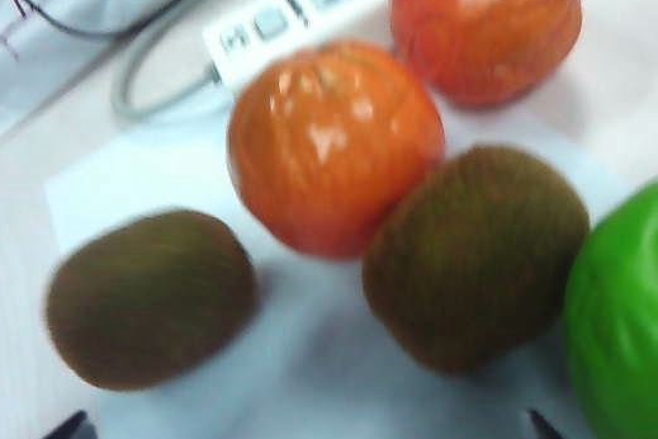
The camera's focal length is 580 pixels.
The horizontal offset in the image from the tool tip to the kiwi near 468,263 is 1.4 in right.
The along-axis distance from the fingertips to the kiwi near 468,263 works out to 2.3 in.
